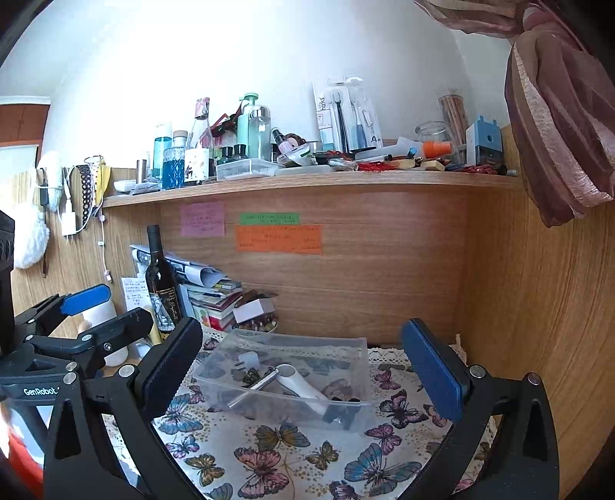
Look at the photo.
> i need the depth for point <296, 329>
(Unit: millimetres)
The range from the camera to point <296, 329> is 564mm.
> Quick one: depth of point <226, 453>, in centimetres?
Point <226, 453> is at a depth of 22.9cm.
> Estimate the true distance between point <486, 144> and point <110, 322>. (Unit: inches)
The direct distance between point <486, 144> and point <110, 322> works out to 17.7in.
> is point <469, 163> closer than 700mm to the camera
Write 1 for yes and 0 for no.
1
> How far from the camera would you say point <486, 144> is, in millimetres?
Point <486, 144> appears at a camera distance of 238mm.
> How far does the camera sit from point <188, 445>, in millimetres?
Measured from the camera, point <188, 445> is 229mm away.
